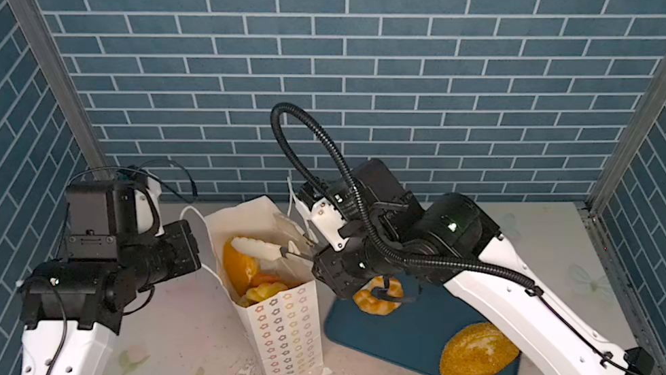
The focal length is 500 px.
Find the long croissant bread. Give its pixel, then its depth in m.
(264, 290), 0.813 m
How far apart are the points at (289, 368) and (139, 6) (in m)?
0.71
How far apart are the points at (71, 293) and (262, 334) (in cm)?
37.4
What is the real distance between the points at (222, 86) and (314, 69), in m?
0.20
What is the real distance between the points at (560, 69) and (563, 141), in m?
0.19
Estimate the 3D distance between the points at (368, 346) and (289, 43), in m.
0.61
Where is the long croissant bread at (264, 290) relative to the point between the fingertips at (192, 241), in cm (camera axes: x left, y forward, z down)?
-9.2, 8.7, 7.8
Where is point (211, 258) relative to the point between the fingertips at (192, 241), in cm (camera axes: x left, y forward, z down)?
-1.0, 6.8, 2.5
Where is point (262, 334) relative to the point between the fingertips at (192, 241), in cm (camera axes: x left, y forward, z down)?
-9.2, 6.5, 14.5
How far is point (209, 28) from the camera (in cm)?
94.6
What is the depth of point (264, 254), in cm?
75.4
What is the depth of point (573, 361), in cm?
46.4
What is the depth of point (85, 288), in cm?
45.5
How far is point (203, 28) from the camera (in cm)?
94.6
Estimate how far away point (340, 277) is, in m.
0.62
